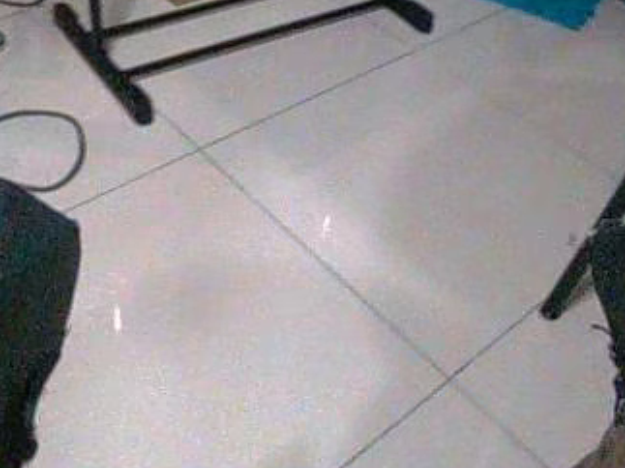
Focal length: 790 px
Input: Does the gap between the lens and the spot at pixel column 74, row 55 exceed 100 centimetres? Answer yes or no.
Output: yes
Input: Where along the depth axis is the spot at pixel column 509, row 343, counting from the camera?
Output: The camera is separated from the spot at pixel column 509, row 343 by 109.4 centimetres.
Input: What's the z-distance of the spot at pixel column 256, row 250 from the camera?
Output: Along the camera's viewing axis, the spot at pixel column 256, row 250 is 115.6 centimetres out.
